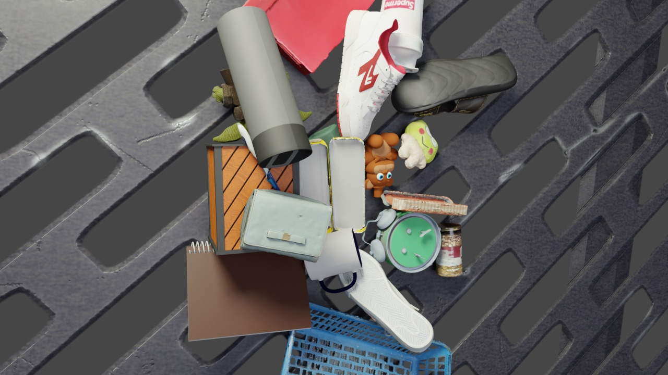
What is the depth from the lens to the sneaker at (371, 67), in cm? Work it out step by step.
Opposite edges: (381, 12), (364, 139)
Physical span across the view ~ 23.0 cm
Span in pixels = sqrt((381 - 364)**2 + (139 - 12)**2) = 128 px
Focal length ~ 480 px
Depth = focal length * physical span / span in pixels = 480 * 23.0 / 128 = 86.2 cm
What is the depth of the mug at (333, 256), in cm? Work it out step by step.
Opposite edges: (333, 231), (333, 293)
Physical span across the view ~ 11.5 cm
Span in pixels = 293 - 231 = 62 px
Depth = focal length * physical span / span in pixels = 480 * 11.5 / 62 = 89.0 cm
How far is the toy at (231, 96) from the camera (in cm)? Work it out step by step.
Opposite edges: (212, 140), (311, 112)
Physical span across the view ~ 18.0 cm
Span in pixels = sqrt((311 - 212)**2 + (140 - 112)**2) = 103 px
Depth = focal length * physical span / span in pixels = 480 * 18.0 / 103 = 83.9 cm
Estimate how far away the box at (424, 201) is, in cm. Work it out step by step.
Opposite edges: (381, 198), (467, 208)
Physical span across the view ~ 17.3 cm
Span in pixels = sqrt((467 - 381)**2 + (208 - 198)**2) = 87 px
Depth = focal length * physical span / span in pixels = 480 * 17.3 / 87 = 95.4 cm
